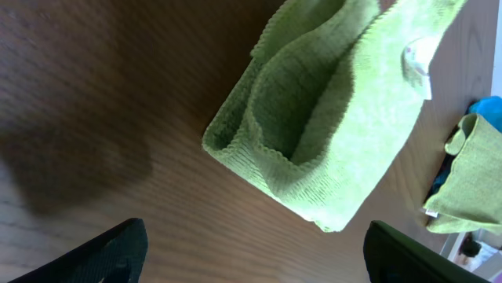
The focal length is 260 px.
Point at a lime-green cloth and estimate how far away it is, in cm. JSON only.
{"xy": [466, 203], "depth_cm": 46.7}
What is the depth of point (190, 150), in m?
0.131
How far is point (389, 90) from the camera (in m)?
0.146
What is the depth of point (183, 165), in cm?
13.1
